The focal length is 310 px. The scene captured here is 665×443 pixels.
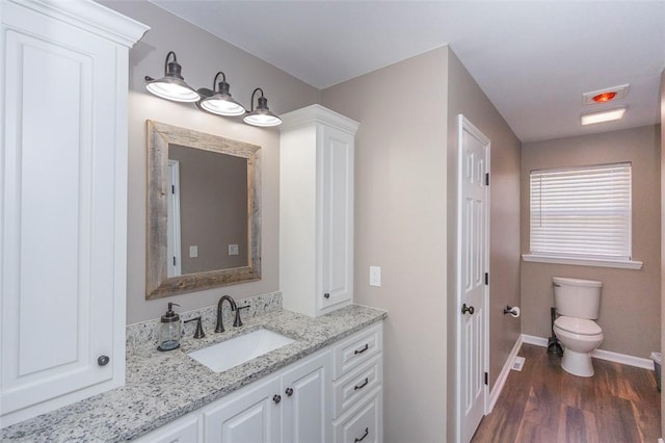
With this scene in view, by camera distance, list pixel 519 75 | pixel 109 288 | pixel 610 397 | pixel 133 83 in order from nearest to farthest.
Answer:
pixel 109 288
pixel 133 83
pixel 519 75
pixel 610 397

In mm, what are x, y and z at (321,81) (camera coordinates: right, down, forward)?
(-80, -1019, 2244)

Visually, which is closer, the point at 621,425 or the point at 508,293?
the point at 621,425

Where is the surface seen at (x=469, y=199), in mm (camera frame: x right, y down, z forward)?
(916, -150, 2062)

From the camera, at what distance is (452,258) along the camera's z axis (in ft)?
5.98

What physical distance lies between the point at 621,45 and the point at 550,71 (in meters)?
0.36

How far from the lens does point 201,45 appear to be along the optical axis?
64.0 inches

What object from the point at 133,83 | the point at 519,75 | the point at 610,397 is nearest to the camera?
the point at 133,83

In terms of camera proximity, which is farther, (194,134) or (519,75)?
(519,75)

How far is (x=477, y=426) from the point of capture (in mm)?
2246

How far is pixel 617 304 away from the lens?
10.6ft

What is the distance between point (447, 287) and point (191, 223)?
1.45 metres

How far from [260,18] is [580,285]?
386 centimetres

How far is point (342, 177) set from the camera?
2043 mm

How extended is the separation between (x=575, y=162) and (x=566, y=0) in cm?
268

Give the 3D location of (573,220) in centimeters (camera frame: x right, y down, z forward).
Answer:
(273, -1, 349)

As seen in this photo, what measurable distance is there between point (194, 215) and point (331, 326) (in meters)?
0.96

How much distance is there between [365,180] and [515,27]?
1142mm

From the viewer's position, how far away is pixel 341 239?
2.05m

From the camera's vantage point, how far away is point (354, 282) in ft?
7.04

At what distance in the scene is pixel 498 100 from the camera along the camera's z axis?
2.51 metres

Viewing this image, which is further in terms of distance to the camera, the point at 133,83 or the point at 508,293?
the point at 508,293

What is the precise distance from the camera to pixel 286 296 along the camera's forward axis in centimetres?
202
